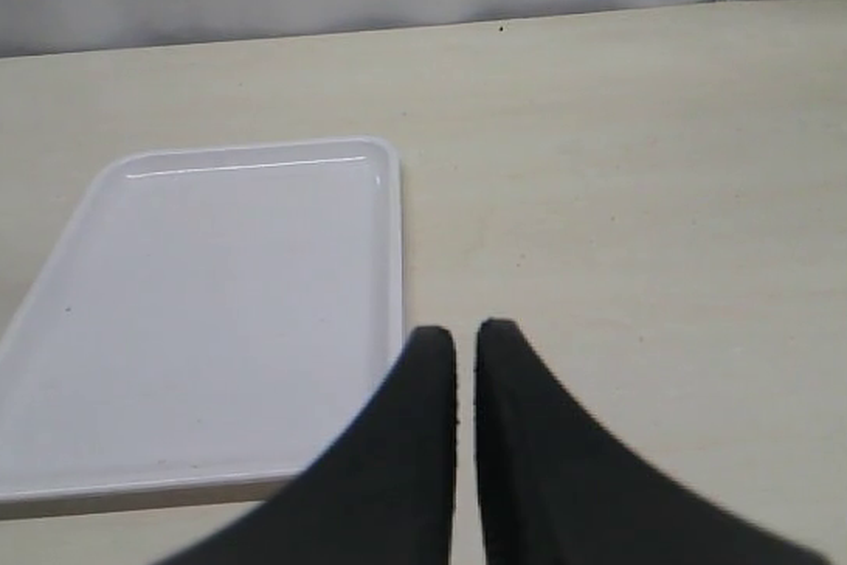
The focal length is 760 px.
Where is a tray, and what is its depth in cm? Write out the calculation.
Location: (205, 309)
Opposite edges: (1, 339), (402, 311)
Size in the image = sqrt((402 - 1)^2 + (339 - 311)^2) = 402 px
Physical size: about 20.3 cm
Distance = focal length * physical size / size in the image = 760 * 20.3 / 402 = 38.4 cm
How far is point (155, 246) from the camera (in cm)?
46.1
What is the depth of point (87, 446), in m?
0.342
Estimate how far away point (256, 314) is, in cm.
40.7
